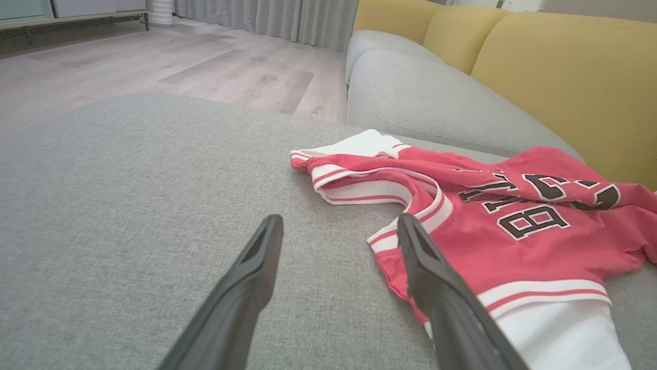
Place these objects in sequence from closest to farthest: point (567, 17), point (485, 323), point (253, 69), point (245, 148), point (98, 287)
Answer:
point (485, 323) → point (98, 287) → point (245, 148) → point (567, 17) → point (253, 69)

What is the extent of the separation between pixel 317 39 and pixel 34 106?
295.5cm

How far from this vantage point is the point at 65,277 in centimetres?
16.6

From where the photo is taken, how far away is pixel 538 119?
0.93 metres

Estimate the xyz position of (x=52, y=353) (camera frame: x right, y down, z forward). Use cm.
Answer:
(-13.7, 8.3, 13.5)

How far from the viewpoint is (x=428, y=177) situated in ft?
0.86

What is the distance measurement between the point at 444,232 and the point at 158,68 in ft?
6.43

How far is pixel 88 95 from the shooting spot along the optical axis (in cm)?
124.6

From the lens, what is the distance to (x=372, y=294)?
18.7cm

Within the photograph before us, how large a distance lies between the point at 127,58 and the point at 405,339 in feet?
7.26

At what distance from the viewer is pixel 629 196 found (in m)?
0.27

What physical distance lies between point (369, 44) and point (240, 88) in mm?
774

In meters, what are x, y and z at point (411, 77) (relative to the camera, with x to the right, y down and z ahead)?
(0.265, -0.342, 0.920)

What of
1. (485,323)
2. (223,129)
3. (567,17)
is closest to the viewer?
(485,323)

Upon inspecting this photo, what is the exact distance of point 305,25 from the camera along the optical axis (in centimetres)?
341.8

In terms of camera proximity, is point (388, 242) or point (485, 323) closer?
point (485, 323)

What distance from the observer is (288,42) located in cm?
331.1

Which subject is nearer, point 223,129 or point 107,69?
point 223,129

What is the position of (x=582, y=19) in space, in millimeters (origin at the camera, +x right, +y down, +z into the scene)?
(824, -541, 892)

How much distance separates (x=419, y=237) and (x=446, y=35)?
2328 mm

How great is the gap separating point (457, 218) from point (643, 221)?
0.20m

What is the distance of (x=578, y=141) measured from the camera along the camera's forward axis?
2.476 feet

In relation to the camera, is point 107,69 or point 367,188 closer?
point 367,188
